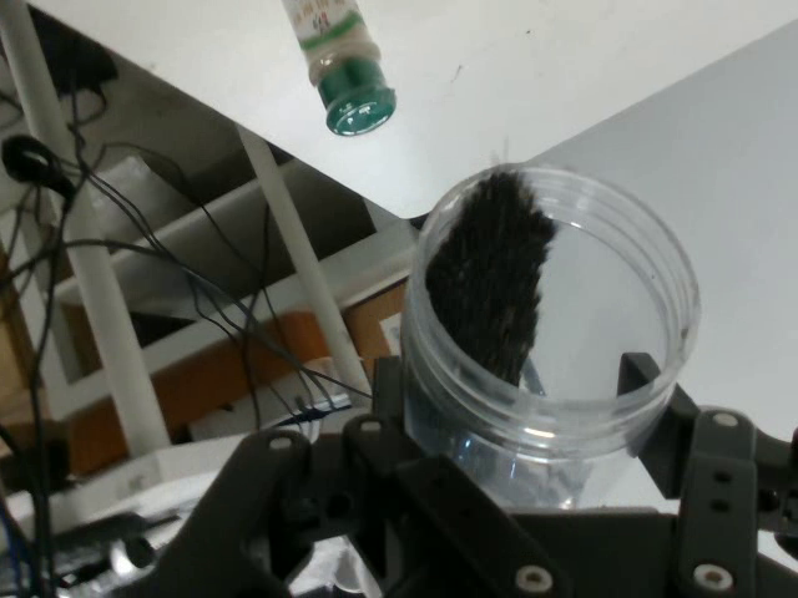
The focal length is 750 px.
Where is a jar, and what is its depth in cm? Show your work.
Position in the image: (342, 55)
Edge pixels: (310, 71), (376, 47)
Size in pixels = sqrt((376 - 310)^2 + (71 - 47)^2) = 70 px
Physical size: about 3.5 cm
Distance from the camera = focal length * physical size / size in pixels = 750 * 3.5 / 70 = 37.5 cm
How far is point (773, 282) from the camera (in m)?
1.033
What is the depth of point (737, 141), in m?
1.039
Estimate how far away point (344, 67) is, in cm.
36.4
